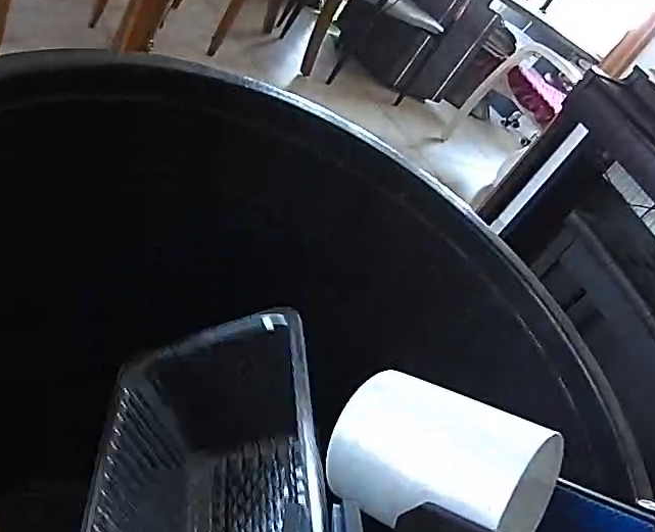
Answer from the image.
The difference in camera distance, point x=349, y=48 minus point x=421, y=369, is eight feet.
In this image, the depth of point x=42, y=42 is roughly six feet.
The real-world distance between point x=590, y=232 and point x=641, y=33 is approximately three feet.
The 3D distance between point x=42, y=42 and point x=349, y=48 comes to five feet.
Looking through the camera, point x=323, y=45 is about ten feet away.
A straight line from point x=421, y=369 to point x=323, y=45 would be nine feet long.
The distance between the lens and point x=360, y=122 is eight feet.
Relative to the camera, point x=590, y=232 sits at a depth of five feet.
